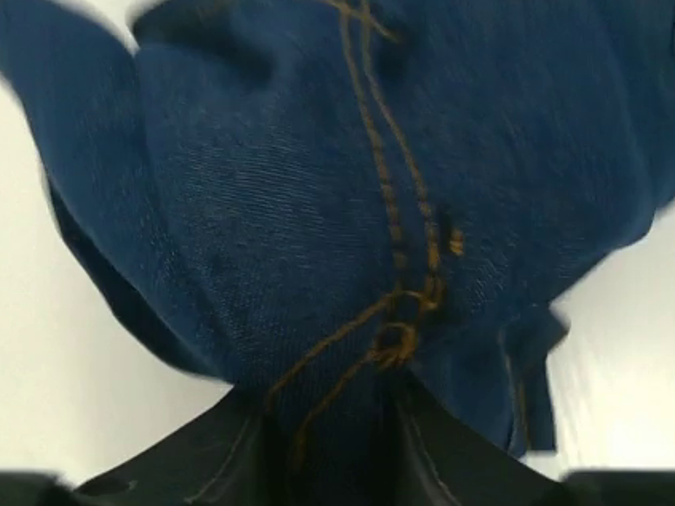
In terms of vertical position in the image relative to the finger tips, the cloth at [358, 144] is further up.
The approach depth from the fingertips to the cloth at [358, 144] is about 4 cm.
